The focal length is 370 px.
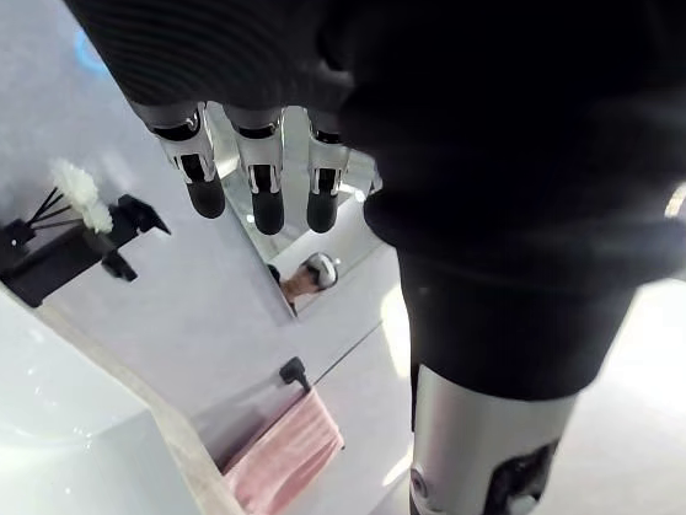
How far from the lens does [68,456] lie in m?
0.36

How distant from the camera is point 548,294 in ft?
0.20

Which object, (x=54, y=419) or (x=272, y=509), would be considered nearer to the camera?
(x=54, y=419)

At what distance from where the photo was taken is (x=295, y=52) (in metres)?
0.07

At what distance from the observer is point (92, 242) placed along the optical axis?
409 millimetres

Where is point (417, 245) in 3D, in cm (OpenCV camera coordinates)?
(1.3, -0.2, 6.5)

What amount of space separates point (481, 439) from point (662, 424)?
150.3 centimetres

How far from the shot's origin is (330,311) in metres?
0.82

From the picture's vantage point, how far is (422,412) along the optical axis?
86 millimetres

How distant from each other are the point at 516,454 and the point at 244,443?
82.2 centimetres

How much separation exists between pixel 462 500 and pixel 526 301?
0.05 m

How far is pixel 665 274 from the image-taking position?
6.9cm

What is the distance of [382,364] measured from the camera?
3.270 ft

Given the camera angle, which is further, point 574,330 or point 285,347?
point 285,347

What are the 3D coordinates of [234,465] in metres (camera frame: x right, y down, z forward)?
(-0.235, 0.448, 0.774)

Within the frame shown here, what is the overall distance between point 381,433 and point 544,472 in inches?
44.86

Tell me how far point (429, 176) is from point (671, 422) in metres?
1.55

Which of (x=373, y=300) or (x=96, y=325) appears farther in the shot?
(x=373, y=300)

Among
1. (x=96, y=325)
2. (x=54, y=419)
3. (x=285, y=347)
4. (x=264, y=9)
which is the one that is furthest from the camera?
(x=285, y=347)

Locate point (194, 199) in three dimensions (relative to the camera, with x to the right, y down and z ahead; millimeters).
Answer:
(-70, -27, 175)

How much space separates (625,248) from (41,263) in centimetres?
47.5

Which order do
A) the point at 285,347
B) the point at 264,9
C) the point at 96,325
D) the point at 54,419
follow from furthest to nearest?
1. the point at 285,347
2. the point at 96,325
3. the point at 54,419
4. the point at 264,9

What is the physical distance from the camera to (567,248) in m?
0.06
